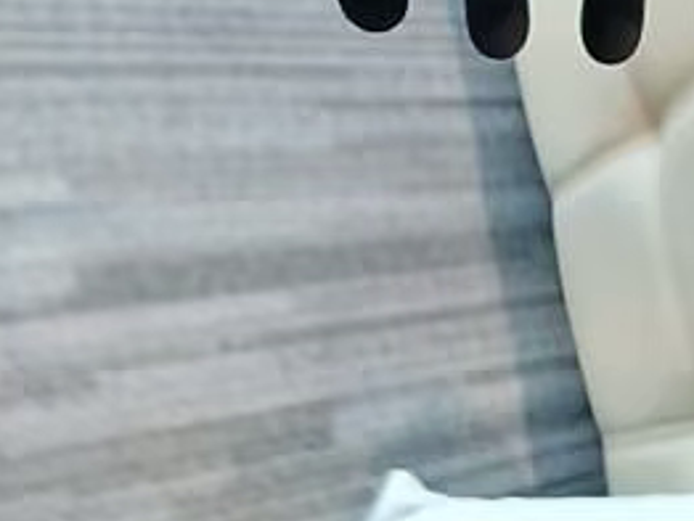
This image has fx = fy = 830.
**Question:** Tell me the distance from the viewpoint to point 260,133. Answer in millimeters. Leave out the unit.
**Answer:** 649

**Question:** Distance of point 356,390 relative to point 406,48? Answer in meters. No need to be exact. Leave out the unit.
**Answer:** 0.28

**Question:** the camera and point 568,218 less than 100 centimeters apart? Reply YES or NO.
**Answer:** YES.

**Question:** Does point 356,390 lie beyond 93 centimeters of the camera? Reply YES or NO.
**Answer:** NO.

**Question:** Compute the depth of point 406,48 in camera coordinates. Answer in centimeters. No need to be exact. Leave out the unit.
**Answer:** 68

